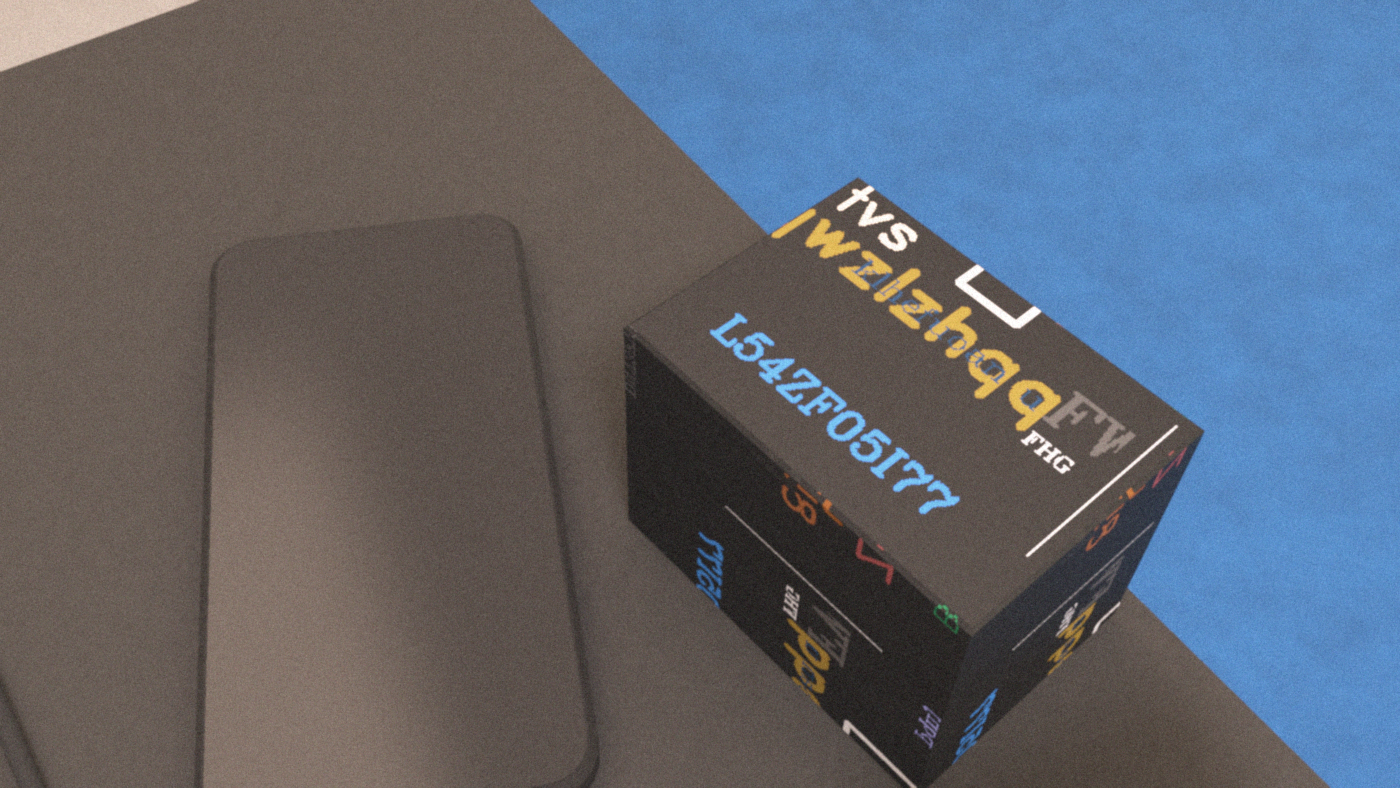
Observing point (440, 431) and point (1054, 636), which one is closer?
point (1054, 636)

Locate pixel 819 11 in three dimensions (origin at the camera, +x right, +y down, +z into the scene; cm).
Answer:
(13.5, -43.3, 163.5)

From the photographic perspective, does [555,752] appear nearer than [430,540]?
Yes

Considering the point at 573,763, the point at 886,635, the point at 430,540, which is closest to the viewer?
the point at 886,635

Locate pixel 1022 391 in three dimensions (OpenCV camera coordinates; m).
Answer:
(0.053, 0.000, 0.236)

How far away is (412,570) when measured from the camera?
10.70 inches

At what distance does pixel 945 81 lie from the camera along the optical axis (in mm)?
1564

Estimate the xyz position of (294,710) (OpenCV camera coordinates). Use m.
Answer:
(-0.071, 0.056, 0.253)

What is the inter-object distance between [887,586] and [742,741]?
5.7 cm

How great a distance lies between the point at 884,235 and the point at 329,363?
0.121 m

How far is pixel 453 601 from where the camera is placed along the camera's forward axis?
0.268 m

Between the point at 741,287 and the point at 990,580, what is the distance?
6.8 centimetres

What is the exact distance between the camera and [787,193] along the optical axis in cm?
145.0

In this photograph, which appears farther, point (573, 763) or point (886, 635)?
point (573, 763)

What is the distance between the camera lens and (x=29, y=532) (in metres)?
0.285

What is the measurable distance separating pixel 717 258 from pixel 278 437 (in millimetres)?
107

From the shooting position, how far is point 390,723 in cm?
25.2

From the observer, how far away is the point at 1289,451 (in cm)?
126.3

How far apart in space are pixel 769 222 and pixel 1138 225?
0.367m

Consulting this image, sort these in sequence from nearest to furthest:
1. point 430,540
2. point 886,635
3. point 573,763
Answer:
point 886,635 → point 573,763 → point 430,540

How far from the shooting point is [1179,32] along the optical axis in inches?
64.07

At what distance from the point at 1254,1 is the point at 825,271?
160.4 cm

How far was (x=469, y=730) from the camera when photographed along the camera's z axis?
25.2cm
